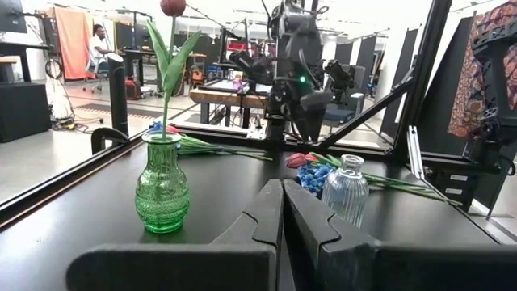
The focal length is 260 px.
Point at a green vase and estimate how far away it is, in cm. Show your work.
Position in the image: (162, 199)
Endpoints: (162, 137), (162, 232)
Apparent span = 232 - 137 = 95 px
Physical span: about 13.2 cm
Distance = focal length * physical span / apparent span = 260 * 13.2 / 95 = 36.1 cm
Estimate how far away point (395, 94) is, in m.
0.698
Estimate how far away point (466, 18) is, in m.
2.672
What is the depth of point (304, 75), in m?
0.546
